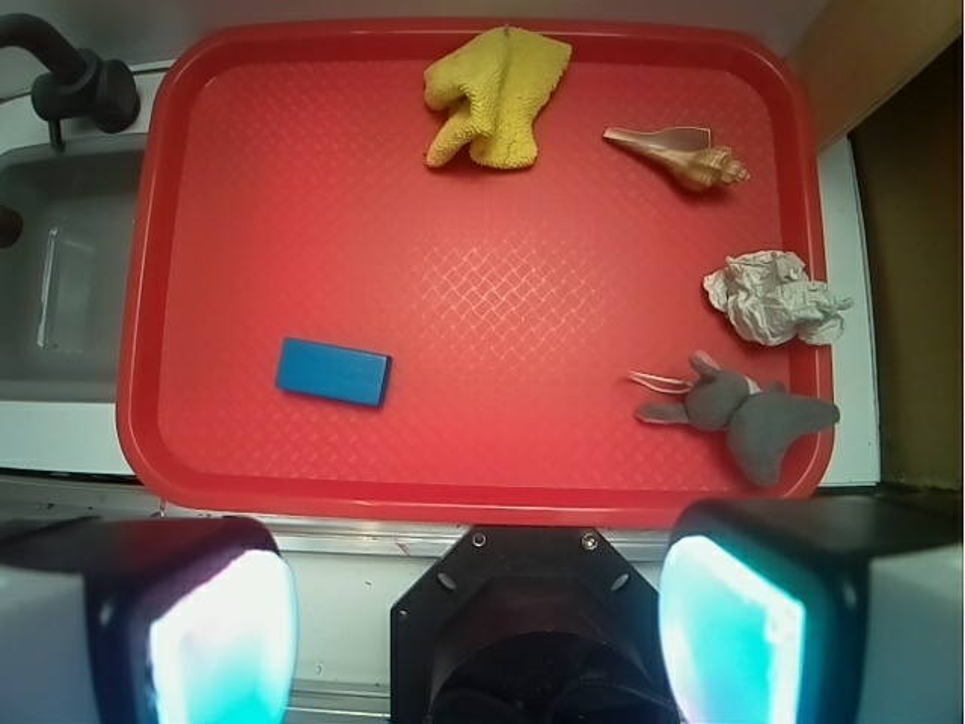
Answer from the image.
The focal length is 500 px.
**Sweeping the gripper from the image's right edge toward its left edge, which object does it meet first, the blue block near [335, 371] or the white papery wad?**
The white papery wad.

**For a vector drawn from the blue block near [335, 371] to the white papery wad in image coordinates, does its horizontal component point left or right?**
Right.

